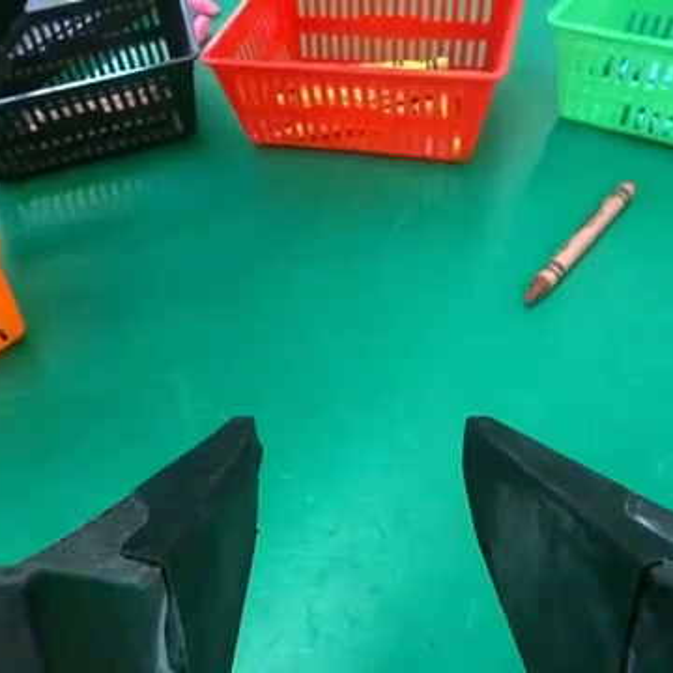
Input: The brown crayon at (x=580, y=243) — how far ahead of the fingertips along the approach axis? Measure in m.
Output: I'd say 0.168 meters.
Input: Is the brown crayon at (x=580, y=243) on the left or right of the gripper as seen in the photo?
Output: Right, as far as I can tell.
